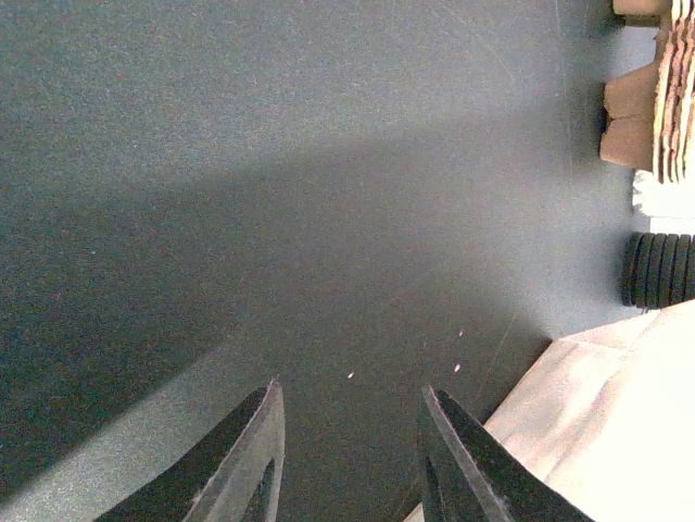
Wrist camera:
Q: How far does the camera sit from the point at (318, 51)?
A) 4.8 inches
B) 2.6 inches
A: A) 4.8 inches
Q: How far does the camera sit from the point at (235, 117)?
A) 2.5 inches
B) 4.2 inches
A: B) 4.2 inches
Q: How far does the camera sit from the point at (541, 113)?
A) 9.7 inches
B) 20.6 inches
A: A) 9.7 inches
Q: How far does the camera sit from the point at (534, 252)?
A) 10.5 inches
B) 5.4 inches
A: A) 10.5 inches
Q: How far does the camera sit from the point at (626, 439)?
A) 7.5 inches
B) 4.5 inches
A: A) 7.5 inches
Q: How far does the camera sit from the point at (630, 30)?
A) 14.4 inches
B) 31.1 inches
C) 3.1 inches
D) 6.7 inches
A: A) 14.4 inches
